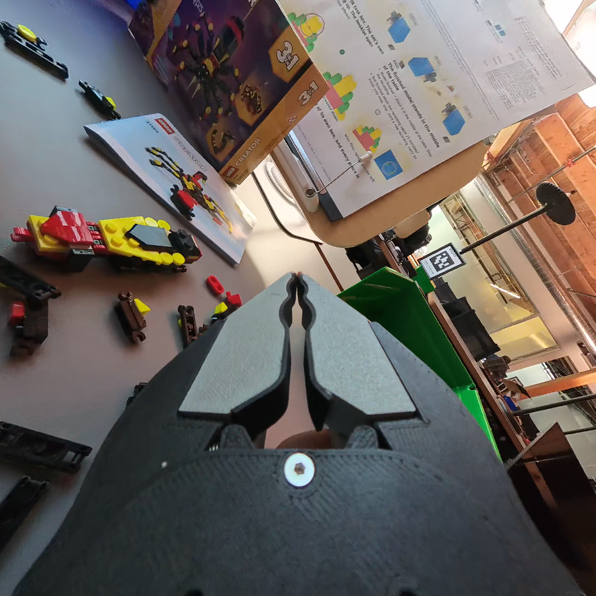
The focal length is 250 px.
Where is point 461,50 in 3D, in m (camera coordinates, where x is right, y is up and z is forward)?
(0.207, 0.313, 0.316)

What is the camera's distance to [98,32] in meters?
0.23

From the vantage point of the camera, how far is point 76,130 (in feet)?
0.54

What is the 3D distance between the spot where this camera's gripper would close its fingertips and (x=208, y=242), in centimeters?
10.1

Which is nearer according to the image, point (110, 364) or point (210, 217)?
point (110, 364)

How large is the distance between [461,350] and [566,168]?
4391 millimetres

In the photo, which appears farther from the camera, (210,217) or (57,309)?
(210,217)

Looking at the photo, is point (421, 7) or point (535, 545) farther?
point (421, 7)

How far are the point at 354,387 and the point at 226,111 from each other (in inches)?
11.42

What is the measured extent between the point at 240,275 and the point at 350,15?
357 millimetres

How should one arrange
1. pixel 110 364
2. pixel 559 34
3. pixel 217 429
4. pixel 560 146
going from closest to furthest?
pixel 217 429
pixel 110 364
pixel 559 34
pixel 560 146

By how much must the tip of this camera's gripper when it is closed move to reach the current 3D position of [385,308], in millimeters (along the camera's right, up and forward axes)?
(174, -35, 346)

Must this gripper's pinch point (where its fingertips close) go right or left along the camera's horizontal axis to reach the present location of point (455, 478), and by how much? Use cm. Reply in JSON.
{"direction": "right", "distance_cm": 3.3}

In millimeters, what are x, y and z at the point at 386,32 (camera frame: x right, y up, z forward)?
(109, 327, 308)

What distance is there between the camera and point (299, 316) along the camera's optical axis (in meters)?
0.28

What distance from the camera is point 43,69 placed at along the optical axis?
166 millimetres

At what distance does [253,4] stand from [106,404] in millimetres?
321

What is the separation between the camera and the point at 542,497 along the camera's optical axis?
459mm

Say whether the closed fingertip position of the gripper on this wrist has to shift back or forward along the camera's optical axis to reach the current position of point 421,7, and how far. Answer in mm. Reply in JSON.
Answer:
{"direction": "forward", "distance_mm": 161}

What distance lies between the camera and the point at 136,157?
188mm

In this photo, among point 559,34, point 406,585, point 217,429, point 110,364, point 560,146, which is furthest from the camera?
point 560,146

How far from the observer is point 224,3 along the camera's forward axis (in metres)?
0.23

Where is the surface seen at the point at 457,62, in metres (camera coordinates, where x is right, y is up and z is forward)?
(0.200, 0.295, 0.313)

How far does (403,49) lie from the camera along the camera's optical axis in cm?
30.8

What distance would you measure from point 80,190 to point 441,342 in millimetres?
522

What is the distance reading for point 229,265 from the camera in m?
0.22

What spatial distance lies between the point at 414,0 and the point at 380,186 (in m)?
0.24
